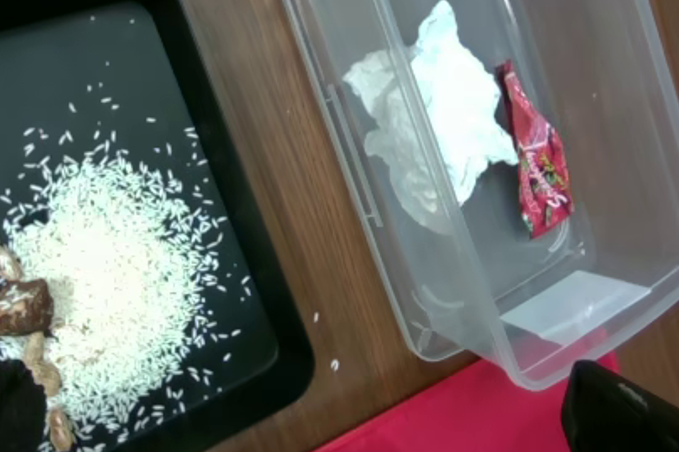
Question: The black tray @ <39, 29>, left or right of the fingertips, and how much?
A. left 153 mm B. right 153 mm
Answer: A

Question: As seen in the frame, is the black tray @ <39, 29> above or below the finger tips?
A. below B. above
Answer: B

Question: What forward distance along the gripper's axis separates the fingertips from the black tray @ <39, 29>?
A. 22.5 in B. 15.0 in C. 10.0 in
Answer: C

